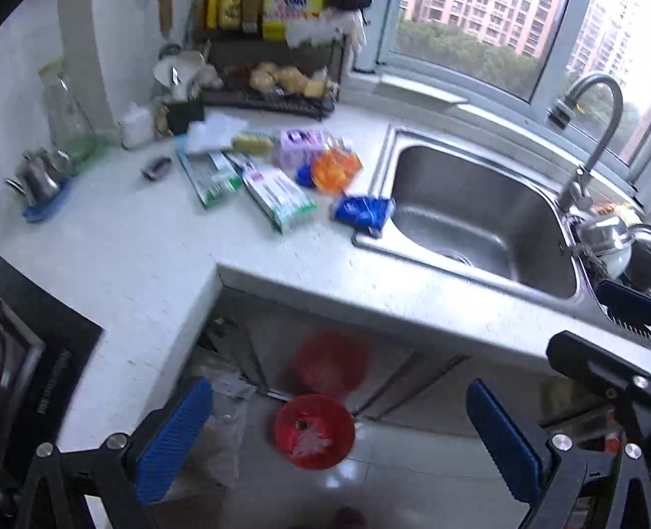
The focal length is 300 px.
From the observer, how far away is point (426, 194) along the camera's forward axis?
719 mm

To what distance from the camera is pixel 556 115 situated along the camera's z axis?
353mm

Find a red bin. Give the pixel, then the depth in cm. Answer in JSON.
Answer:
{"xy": [315, 432], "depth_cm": 83.7}

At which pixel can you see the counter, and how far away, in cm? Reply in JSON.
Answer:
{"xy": [146, 254], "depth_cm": 36.3}

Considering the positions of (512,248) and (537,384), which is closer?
(537,384)

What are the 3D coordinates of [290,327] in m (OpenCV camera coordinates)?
(-0.054, 0.097, 0.457)

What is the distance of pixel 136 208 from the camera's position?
41.8 cm

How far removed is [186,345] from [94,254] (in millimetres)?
219

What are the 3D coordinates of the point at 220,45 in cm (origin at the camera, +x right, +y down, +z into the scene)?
(-28.0, -58.3, 59.9)

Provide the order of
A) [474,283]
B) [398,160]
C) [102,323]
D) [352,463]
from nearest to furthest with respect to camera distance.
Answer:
[102,323] < [474,283] < [398,160] < [352,463]

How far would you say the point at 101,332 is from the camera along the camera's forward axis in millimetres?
283

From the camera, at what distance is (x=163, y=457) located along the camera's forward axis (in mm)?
66

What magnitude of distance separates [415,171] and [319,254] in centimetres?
42.5

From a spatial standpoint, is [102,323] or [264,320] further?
[264,320]

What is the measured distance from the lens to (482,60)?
59.8 centimetres

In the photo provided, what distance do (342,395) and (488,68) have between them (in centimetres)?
99.6

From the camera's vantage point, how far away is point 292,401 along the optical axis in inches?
30.92

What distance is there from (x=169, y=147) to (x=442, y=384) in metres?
0.74

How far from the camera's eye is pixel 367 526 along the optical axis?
713 millimetres
